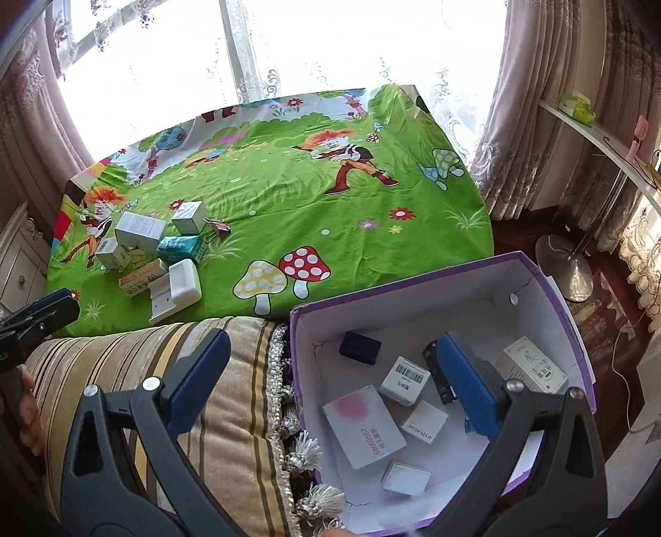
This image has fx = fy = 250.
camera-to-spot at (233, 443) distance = 12.0 cm.
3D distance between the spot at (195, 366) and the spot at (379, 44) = 86.6 cm.
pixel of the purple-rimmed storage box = (413, 285)
